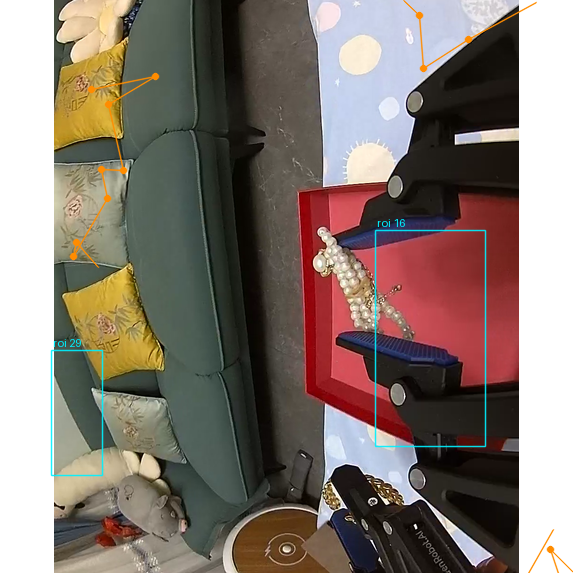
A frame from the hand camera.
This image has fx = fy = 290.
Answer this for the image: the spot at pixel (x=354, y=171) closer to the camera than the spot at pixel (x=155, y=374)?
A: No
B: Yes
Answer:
B
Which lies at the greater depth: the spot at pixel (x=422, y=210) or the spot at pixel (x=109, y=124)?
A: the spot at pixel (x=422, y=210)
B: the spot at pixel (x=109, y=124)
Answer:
B
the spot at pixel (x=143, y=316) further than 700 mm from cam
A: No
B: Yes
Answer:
B
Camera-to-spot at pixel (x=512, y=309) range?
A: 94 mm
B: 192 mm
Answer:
B
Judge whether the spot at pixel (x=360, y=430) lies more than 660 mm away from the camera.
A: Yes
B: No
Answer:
B
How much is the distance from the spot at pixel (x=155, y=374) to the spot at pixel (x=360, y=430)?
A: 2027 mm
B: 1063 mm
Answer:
B
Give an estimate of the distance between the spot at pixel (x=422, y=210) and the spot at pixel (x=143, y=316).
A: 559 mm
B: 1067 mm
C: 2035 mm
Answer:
B
